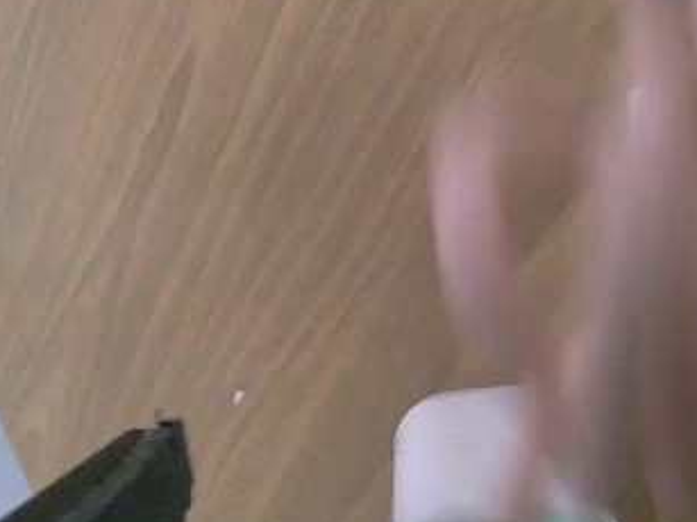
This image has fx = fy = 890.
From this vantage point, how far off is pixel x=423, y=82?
16 cm
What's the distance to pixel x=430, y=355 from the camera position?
17 cm
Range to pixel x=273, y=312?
20 cm
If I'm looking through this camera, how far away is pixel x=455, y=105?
16 cm
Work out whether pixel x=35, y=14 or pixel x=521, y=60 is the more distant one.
pixel x=35, y=14
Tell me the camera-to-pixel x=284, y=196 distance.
19 cm
